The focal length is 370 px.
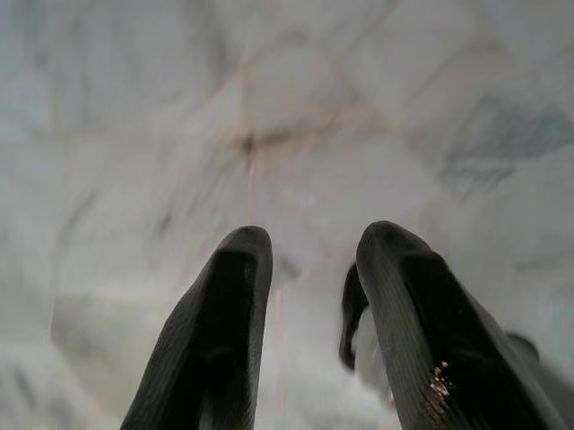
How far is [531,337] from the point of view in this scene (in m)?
0.637

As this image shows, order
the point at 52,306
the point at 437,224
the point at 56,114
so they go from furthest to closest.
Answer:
the point at 56,114
the point at 52,306
the point at 437,224

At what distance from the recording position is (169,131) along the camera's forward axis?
771 millimetres

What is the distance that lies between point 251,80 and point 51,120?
1.552 feet

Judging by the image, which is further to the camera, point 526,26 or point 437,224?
point 526,26

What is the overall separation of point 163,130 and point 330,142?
0.357 m

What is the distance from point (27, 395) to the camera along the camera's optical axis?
0.717 m

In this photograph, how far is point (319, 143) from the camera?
0.703 m

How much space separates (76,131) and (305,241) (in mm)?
577

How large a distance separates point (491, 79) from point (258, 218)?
59.0 centimetres

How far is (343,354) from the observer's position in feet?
2.186

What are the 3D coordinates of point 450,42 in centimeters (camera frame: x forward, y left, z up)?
(80.2, -35.6, 38.6)

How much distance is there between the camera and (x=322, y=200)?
687 millimetres

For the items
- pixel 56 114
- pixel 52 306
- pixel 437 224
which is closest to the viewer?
pixel 437 224

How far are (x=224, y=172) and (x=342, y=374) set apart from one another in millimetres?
438

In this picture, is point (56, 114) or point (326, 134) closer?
point (326, 134)

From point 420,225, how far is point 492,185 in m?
0.165

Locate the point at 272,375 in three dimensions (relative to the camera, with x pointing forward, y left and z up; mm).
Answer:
(674, 33, -295)

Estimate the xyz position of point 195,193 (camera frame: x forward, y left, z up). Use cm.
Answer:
(72.3, 18.8, 4.6)

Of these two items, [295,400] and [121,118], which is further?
[121,118]

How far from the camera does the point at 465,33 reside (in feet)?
2.647

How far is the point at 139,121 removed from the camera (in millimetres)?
793

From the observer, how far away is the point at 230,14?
0.799 meters
